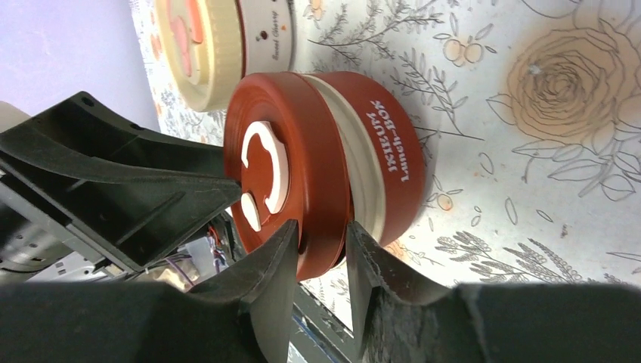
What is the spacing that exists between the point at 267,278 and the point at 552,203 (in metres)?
0.123

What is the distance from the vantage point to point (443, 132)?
166mm

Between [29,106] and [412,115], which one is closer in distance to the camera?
[412,115]

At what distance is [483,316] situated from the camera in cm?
3.2

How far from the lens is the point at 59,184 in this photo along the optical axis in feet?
0.573

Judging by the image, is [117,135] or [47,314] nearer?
[47,314]

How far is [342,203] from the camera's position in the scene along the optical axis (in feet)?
0.463

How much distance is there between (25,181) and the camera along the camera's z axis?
0.540ft

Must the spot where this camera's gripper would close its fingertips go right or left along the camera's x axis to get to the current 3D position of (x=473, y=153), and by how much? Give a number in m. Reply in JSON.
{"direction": "right", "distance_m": 0.073}

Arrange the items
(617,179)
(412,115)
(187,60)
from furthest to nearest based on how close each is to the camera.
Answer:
1. (187,60)
2. (412,115)
3. (617,179)

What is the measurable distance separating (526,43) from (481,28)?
2.0 centimetres

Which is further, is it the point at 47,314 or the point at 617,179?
the point at 617,179

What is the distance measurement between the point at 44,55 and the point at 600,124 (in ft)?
2.638

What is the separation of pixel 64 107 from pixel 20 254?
0.316 feet

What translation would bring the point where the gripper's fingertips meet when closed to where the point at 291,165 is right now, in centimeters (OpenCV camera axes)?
(-1.4, -2.7, 0.1)

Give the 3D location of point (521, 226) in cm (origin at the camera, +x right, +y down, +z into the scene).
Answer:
(9.0, 1.9, 14.8)

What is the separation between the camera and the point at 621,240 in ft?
0.393

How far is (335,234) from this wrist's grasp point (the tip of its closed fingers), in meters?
0.008

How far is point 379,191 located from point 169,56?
22.7 centimetres

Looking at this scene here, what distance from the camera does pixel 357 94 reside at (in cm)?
16.0

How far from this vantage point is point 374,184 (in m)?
0.154

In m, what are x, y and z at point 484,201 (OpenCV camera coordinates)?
(0.079, 0.008, 0.159)

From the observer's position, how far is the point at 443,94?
0.523ft

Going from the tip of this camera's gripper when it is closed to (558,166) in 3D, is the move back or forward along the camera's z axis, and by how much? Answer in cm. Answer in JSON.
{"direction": "back", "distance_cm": 2.0}

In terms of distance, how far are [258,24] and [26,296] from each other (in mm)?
216

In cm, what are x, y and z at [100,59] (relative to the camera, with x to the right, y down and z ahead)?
(-44.3, -25.1, 64.3)

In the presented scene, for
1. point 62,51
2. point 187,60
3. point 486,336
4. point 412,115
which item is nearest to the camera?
point 486,336
